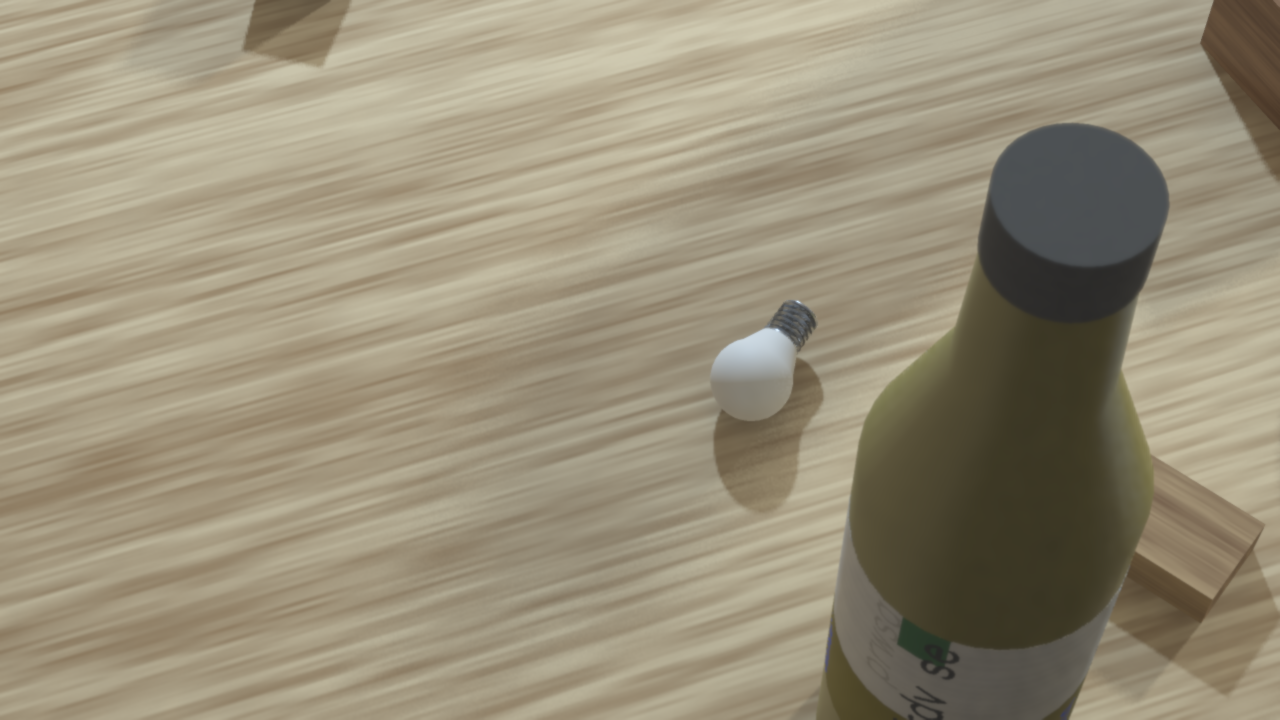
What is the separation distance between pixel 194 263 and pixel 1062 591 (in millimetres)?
308

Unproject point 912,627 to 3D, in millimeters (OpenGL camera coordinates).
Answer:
(56, -55, -465)

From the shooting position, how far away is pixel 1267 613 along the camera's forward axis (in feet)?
1.942

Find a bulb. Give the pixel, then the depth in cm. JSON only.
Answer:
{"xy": [762, 364], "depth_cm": 60.8}

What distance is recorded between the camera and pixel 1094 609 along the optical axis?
0.459 meters

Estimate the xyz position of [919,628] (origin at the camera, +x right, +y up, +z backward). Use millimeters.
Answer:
(57, -55, -464)

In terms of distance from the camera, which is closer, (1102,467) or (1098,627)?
(1102,467)

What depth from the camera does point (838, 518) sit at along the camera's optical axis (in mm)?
608

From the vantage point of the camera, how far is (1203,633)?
1.932 ft

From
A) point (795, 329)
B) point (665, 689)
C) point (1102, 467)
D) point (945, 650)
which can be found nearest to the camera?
point (1102, 467)

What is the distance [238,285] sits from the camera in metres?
0.649

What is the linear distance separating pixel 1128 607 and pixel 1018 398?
0.669 ft

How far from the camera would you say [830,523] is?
1.991 feet

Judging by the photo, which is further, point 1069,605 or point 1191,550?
point 1191,550

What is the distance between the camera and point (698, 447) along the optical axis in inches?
24.39

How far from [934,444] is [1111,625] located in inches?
7.17

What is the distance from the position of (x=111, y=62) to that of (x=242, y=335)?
0.112m

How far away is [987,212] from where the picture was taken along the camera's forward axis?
1.254 feet
